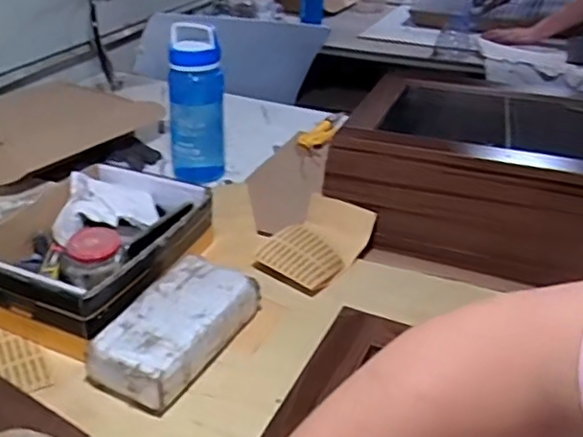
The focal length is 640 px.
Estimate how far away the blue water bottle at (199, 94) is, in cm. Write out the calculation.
Edges: (196, 22), (195, 184)
Physical span ≈ 29.6 cm
Apparent span = sqrt((196 - 195)^2 + (184 - 22)^2) = 162 px
Depth = focal length * physical span / apparent span = 640 * 29.6 / 162 = 116.9 cm
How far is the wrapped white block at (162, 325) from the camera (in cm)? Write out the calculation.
Edges: (232, 269), (114, 395)
Physical span ≈ 20.6 cm
Apparent span = sqrt((232 - 114)^2 + (395 - 269)^2) = 173 px
Depth = focal length * physical span / apparent span = 640 * 20.6 / 173 = 76.2 cm
